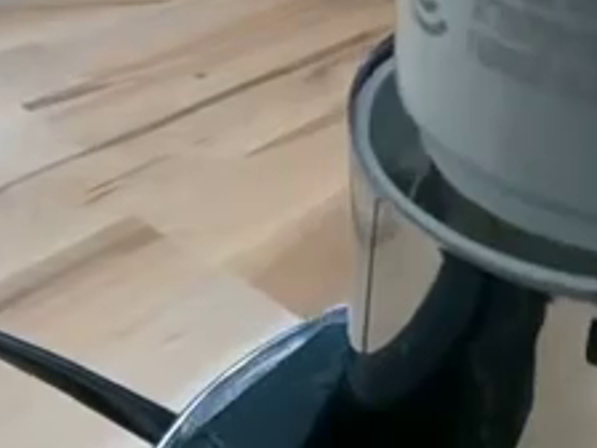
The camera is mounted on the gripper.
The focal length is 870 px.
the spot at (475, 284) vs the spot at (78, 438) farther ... the spot at (78, 438)
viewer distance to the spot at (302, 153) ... 421 mm
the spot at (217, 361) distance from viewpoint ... 309 mm
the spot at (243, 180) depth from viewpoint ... 396 mm
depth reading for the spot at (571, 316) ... 59 mm
